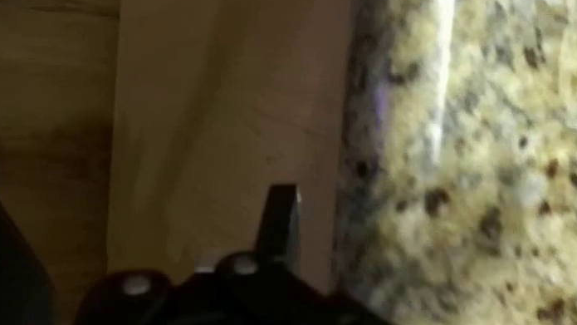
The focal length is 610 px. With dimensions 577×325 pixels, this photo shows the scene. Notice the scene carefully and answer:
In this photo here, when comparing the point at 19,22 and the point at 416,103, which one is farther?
the point at 19,22

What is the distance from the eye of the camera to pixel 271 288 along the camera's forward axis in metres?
0.11

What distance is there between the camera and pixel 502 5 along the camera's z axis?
172 millimetres

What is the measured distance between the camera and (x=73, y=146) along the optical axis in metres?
1.00

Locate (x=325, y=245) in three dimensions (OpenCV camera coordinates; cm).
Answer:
(1.3, 2.8, 20.8)

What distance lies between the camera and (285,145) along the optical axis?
0.839 feet

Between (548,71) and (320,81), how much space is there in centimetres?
7.9

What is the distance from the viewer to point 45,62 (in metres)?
0.96

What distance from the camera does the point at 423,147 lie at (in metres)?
0.17

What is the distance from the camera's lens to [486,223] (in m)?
0.18

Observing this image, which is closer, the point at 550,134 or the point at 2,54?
the point at 550,134

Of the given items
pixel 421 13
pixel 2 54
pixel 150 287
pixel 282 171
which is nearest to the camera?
pixel 150 287

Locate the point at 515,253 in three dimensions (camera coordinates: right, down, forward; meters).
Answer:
(0.072, 0.029, 0.188)

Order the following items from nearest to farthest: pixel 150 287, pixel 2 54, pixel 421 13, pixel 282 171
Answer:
1. pixel 150 287
2. pixel 421 13
3. pixel 282 171
4. pixel 2 54

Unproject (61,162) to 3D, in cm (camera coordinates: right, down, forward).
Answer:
(-35.1, -0.1, 99.4)

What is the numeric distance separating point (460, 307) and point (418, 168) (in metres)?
0.05

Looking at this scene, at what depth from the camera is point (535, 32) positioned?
0.18 m

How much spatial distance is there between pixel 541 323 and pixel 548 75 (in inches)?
3.22

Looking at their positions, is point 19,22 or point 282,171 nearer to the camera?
point 282,171

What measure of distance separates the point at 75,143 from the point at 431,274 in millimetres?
906

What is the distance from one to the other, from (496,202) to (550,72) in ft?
0.15

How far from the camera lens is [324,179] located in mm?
214

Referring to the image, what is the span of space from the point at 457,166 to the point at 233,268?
8.5cm
